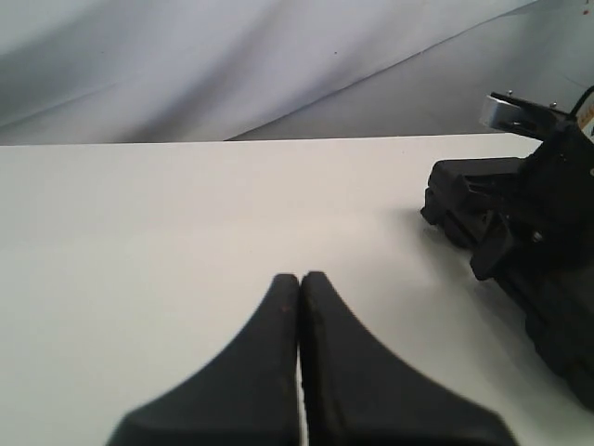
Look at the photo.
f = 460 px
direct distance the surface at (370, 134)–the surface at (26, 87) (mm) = 685
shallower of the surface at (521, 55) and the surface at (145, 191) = surface at (145, 191)
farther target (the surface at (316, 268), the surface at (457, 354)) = surface at (316, 268)
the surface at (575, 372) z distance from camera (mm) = 317
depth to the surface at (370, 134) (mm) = 1002
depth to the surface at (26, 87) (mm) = 862
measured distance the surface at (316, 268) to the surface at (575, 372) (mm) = 214
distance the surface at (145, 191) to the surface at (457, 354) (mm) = 389
